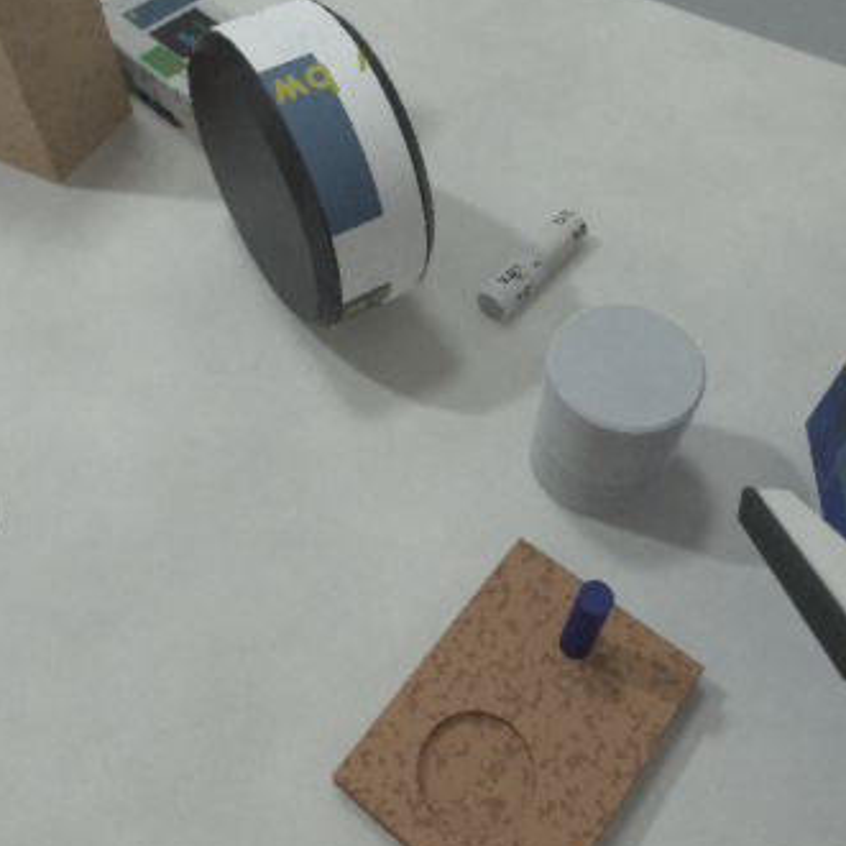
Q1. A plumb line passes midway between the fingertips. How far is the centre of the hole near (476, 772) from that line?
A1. 0.8 inches

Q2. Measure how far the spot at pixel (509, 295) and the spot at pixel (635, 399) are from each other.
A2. 2.9 inches

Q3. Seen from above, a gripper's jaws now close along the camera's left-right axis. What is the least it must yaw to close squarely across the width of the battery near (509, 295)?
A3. 38 deg

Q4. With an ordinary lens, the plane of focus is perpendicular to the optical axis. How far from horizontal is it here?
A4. 31 deg

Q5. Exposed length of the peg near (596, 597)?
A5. 1.2 inches

